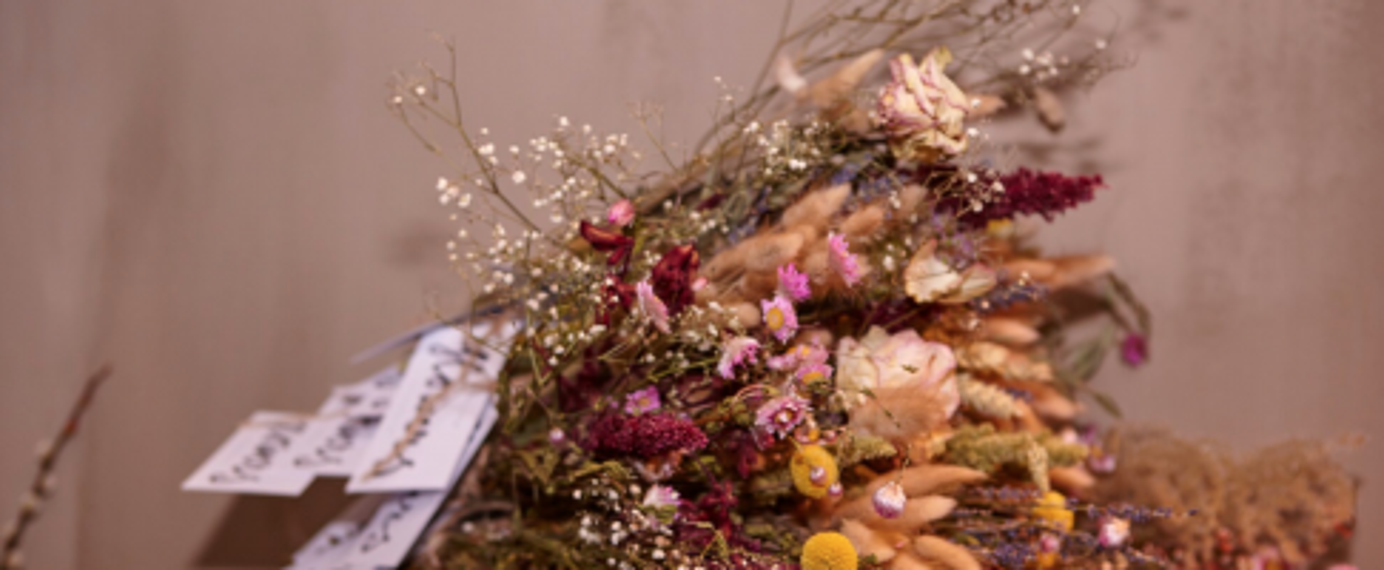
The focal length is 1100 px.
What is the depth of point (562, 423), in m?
0.437
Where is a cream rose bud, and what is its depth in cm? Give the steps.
Position in the image: (895, 366)
Opposite edges: (838, 357), (955, 377)
Span in pixels = sqrt((955 - 838)**2 + (377 - 357)**2) = 119 px
Physical span ~ 4.3 cm
Depth = focal length * physical span / span in pixels = 1100 * 4.3 / 119 = 39.7 cm
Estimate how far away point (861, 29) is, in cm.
48.4
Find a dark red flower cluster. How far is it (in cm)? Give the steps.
Position in the image: (1035, 195)
Opposite edges: (958, 209), (1103, 180)
Span in pixels = sqrt((1103 - 958)**2 + (209 - 180)**2) = 148 px
Physical span ~ 5.5 cm
Depth = focal length * physical span / span in pixels = 1100 * 5.5 / 148 = 40.9 cm
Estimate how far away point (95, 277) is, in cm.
56.6
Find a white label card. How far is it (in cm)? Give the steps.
Position in the image: (434, 408)
Opposite edges: (380, 491), (494, 320)
Span in pixels = sqrt((494 - 380)**2 + (491 - 320)**2) = 206 px
Physical span ~ 8.8 cm
Depth = focal length * physical span / span in pixels = 1100 * 8.8 / 206 = 47.0 cm
